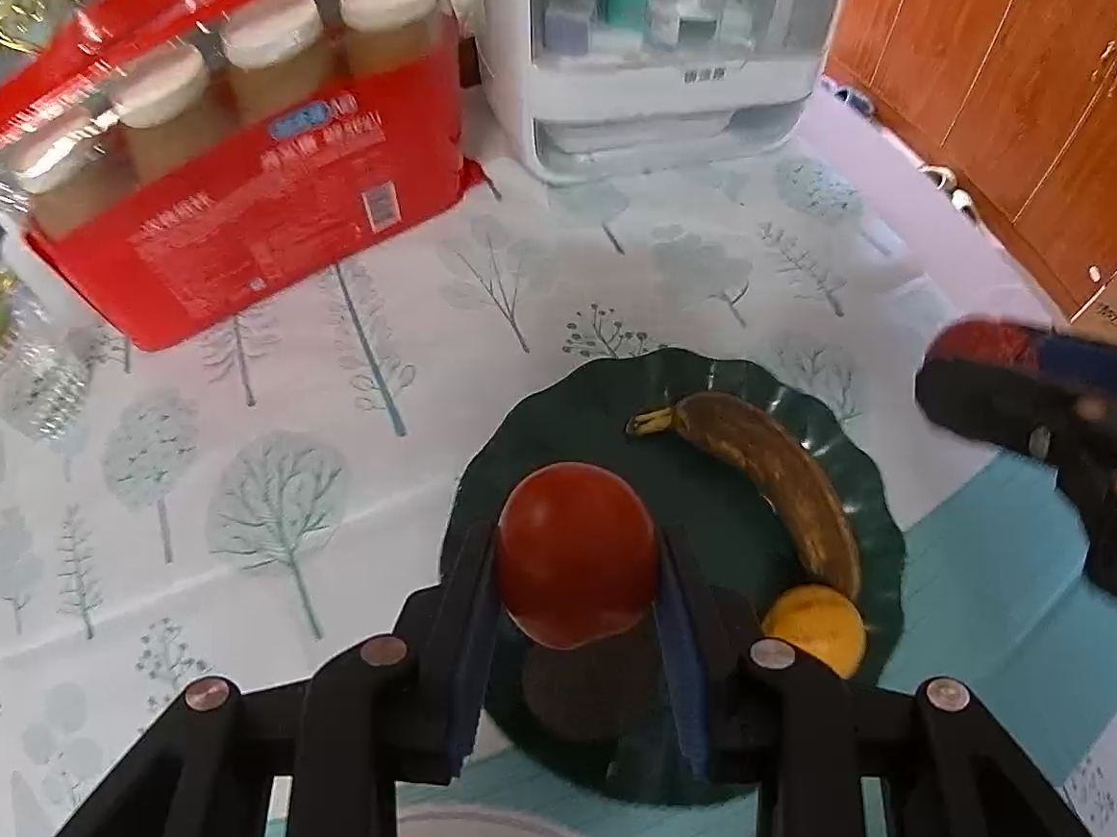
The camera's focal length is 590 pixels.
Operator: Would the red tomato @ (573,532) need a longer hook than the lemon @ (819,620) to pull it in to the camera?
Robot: no
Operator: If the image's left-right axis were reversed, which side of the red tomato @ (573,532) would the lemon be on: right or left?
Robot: left
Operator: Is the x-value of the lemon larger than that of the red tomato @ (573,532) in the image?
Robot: yes
